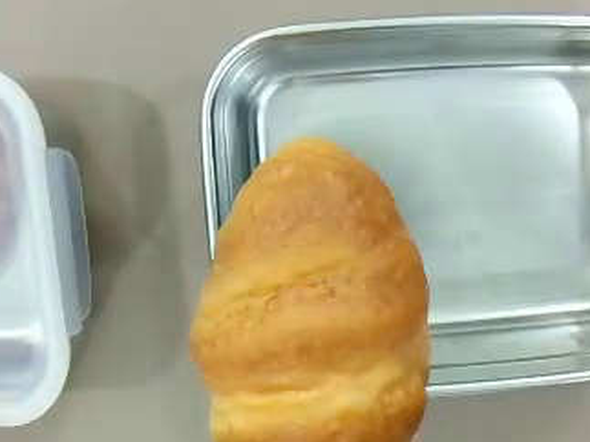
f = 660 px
1. Which is farther away in this picture, the spot at (x=238, y=305) or the spot at (x=461, y=121)?
The spot at (x=461, y=121).
2. What depth does the camera see the spot at (x=287, y=304) at?
Approx. 0.101 meters.
3. Quick sanity check: the spot at (x=561, y=132) more than 0.5 meters out from the camera? Return a boolean.
False
4. For this image, is the camera closer to the spot at (x=181, y=320) or not, when compared with the spot at (x=397, y=273)? Return a boolean.
False
5. From where this photo was taken, how far away is the spot at (x=362, y=278)?
Approx. 0.102 meters.
6. If I drew a straight line from the spot at (x=397, y=273) to the spot at (x=287, y=304), how long would it be?
Approx. 0.019 meters.
